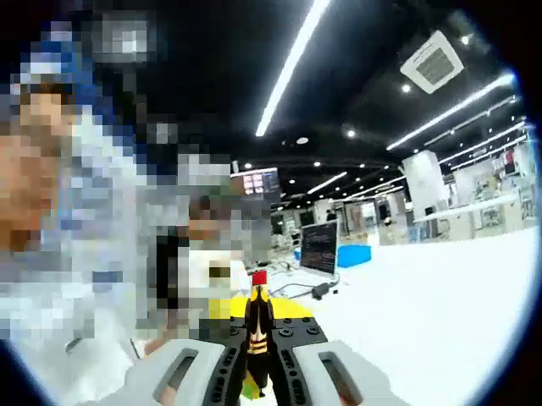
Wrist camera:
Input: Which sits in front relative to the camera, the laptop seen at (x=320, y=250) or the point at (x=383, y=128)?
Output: Going with the laptop seen at (x=320, y=250).
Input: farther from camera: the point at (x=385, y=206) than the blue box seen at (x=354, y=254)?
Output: Yes.
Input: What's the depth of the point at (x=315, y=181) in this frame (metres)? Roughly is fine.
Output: Close to 5.27 metres.
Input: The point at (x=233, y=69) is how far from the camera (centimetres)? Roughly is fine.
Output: Around 170 centimetres.
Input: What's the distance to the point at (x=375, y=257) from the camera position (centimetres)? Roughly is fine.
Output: 87 centimetres from the camera.
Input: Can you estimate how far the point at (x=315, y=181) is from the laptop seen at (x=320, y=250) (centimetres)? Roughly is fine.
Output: Looks like 484 centimetres.
